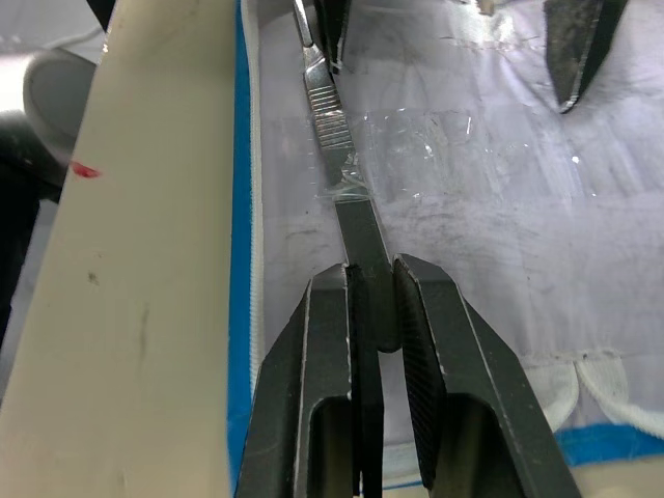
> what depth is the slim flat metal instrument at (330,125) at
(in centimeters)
roughly 13.5cm
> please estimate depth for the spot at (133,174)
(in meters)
roughly 0.135m
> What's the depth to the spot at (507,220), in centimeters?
roughly 12.5cm
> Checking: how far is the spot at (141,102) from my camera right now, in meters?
roughly 0.146m
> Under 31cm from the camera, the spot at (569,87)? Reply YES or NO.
YES
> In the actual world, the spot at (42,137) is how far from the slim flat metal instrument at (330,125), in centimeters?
roughly 23.0cm
